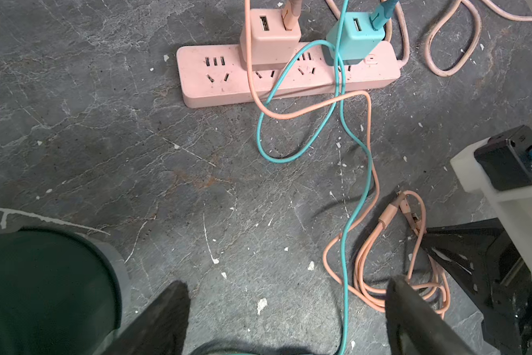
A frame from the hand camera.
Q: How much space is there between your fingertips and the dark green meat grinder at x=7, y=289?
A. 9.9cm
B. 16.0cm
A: A
